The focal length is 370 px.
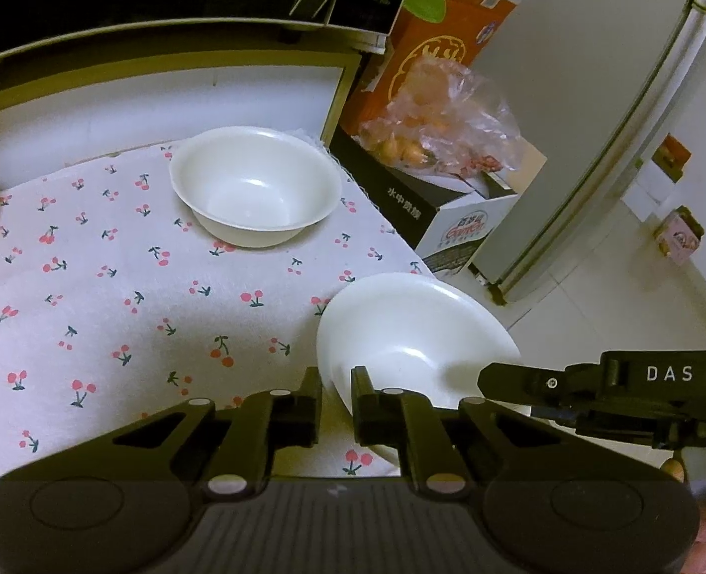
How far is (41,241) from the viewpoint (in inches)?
7.10

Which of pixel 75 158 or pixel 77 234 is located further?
pixel 75 158

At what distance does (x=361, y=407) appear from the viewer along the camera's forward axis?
0.11 m

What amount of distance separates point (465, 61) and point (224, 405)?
652 millimetres

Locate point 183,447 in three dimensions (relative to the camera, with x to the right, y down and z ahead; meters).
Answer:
(-0.035, 0.034, 0.066)

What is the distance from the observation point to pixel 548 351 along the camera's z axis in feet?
2.49

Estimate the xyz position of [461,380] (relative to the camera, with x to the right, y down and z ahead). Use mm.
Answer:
(62, 53, 201)

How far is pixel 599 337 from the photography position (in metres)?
0.88

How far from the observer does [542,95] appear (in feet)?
1.73

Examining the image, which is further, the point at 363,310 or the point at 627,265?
the point at 627,265

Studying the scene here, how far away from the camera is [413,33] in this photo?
426mm

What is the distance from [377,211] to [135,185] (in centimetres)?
19.5

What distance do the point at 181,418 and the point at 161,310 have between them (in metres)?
0.13

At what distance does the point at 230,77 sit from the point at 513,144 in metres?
0.42

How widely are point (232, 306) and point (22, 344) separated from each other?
131mm

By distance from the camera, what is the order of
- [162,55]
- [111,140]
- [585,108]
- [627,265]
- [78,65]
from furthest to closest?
[627,265]
[585,108]
[111,140]
[162,55]
[78,65]

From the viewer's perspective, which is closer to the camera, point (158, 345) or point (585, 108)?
point (158, 345)

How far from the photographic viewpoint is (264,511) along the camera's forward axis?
0.05 meters

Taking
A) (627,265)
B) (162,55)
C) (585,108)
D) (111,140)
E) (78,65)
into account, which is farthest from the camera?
(627,265)

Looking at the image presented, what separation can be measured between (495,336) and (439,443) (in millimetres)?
141

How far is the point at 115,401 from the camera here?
0.488 feet

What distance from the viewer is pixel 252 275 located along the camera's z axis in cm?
22.6

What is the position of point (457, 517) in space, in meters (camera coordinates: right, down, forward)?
(0.017, 0.037, 0.050)
